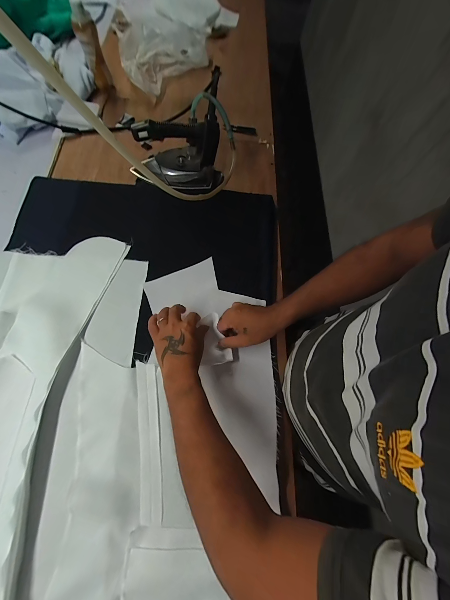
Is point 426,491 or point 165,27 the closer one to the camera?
point 426,491

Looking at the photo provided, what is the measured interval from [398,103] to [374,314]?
0.951 m

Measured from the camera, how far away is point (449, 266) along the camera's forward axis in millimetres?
225

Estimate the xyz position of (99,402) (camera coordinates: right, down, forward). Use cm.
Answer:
(-23.4, 19.1, 43.9)

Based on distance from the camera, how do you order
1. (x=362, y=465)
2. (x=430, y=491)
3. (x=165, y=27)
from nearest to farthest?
(x=430, y=491)
(x=362, y=465)
(x=165, y=27)

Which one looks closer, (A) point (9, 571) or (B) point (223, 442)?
(B) point (223, 442)

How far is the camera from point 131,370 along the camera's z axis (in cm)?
45.9

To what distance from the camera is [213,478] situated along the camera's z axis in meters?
0.255

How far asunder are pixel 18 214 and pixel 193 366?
579 mm

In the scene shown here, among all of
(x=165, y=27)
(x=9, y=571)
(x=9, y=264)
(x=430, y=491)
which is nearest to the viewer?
(x=430, y=491)

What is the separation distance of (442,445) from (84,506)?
49.0 cm

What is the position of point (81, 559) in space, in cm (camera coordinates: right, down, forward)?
(-22.0, 39.8, 36.3)

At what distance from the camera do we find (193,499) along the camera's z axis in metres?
0.264

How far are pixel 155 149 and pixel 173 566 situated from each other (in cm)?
91.4

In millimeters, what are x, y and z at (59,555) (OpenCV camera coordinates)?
(-252, 390, 360)

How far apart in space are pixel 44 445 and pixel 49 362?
5.38 inches

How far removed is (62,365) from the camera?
0.440 metres

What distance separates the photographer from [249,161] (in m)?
0.717

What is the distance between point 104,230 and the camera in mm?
610

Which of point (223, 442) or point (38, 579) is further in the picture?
point (38, 579)

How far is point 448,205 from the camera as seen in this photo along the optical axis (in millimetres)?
286

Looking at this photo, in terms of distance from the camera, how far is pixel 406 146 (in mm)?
762

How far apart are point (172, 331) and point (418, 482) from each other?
33.4cm
